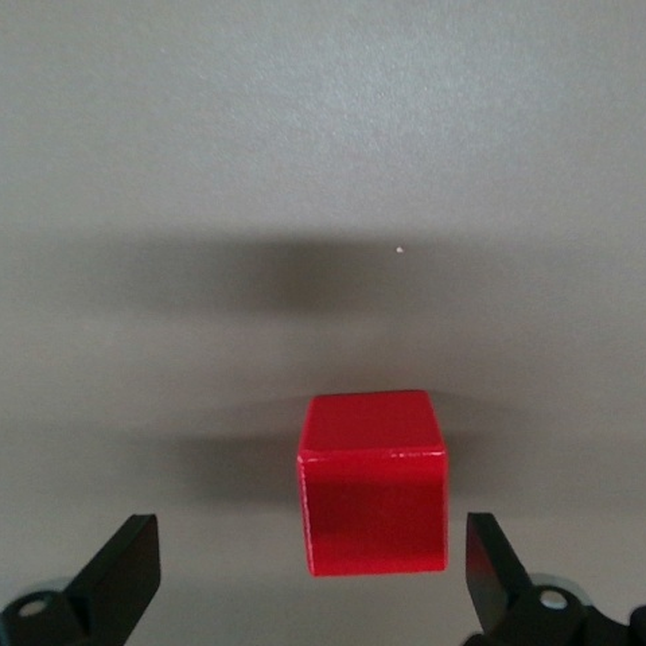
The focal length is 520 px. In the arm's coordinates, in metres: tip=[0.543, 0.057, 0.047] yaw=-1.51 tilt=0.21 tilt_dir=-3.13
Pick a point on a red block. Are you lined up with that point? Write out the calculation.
Red block: at (373, 450)
Where the gripper would land: (315, 504)
Offset right in the picture ≈ 0.020 m
Offset up in the picture ≈ 0.018 m
Picture right, in the arm's axes = (cos(yaw), sin(yaw)) = (cos(-1.51), sin(-1.51)) = (0.061, -0.998)
Picture up, in the arm's axes = (-sin(yaw), cos(yaw)) = (0.998, 0.061)
Move = offset right × picture right + offset up × picture up = 0.020 × (0.061, -0.998) + 0.018 × (0.998, 0.061) = (0.019, -0.019) m
New position = tip + move = (0.543, 0.057) + (0.019, -0.019) = (0.562, 0.038) m
Distance to move = √(0.019² + (-0.019)²) = 0.027 m
Lined up (within 0.02 m)? 0.027 ≥ 0.02, so no
